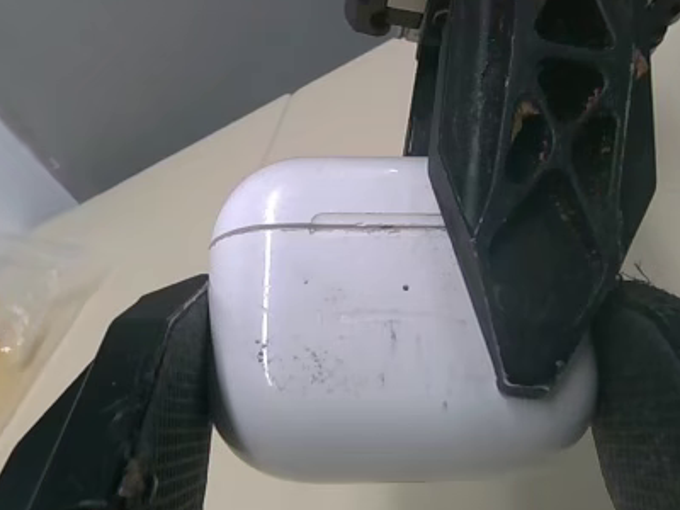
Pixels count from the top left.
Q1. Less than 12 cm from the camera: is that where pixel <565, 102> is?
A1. yes

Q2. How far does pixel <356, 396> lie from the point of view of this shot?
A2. 8.1 cm

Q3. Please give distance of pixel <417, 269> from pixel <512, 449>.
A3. 2.5 cm

